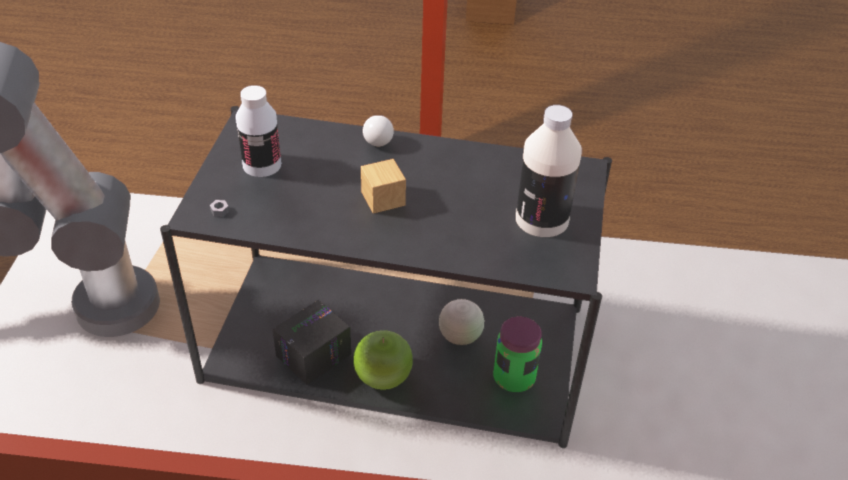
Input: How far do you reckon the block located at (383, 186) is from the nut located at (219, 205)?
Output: 0.2 meters
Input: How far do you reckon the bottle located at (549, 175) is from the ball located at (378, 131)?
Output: 0.3 meters
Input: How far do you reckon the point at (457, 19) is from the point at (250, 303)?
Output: 2.6 meters
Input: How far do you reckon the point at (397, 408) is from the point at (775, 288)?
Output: 0.7 meters
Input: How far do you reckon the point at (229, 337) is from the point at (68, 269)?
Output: 0.3 meters
